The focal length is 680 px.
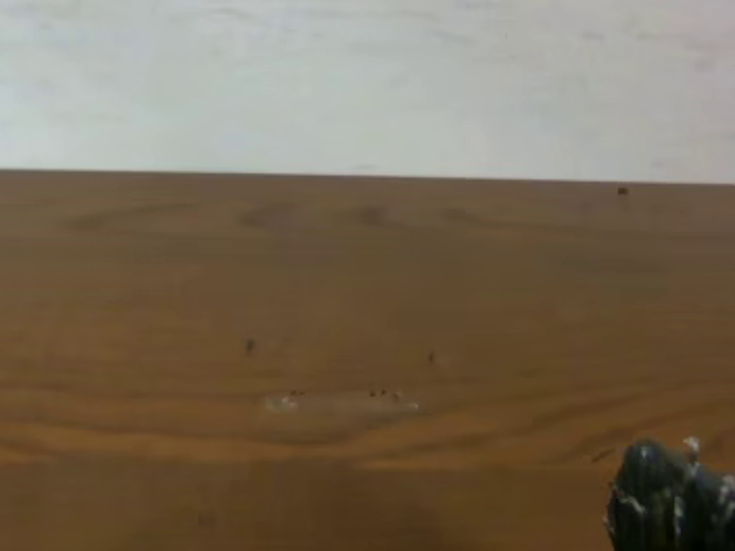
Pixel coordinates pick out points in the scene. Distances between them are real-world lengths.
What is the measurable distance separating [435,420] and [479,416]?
2.2 cm

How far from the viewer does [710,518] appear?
0.269 ft

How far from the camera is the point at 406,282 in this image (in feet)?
1.50

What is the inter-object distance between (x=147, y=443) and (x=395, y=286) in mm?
198

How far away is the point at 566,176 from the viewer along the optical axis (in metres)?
0.63

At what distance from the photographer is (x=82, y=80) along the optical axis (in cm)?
52.7

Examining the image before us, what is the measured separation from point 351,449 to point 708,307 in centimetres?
26.4

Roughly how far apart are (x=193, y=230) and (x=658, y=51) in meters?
0.40

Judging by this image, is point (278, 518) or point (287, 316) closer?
point (278, 518)

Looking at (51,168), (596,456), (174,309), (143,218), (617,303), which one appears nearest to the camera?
(596,456)

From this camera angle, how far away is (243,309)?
412mm

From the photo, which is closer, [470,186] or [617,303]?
[617,303]

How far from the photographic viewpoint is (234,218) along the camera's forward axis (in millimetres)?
515

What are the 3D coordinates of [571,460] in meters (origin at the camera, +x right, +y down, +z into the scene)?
(0.093, 0.086, 0.334)

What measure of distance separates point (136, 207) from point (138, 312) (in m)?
0.15

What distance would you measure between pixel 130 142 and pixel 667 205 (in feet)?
1.47

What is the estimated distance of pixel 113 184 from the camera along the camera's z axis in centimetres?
55.1

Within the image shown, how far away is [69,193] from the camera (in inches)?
20.95

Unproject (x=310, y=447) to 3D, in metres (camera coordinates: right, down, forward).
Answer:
(-0.028, 0.082, 0.323)

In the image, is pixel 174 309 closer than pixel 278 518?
No

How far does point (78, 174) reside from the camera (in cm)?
56.2

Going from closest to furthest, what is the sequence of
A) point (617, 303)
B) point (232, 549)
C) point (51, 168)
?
point (232, 549)
point (617, 303)
point (51, 168)

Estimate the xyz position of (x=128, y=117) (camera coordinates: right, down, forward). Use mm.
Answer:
(-201, -133, 547)
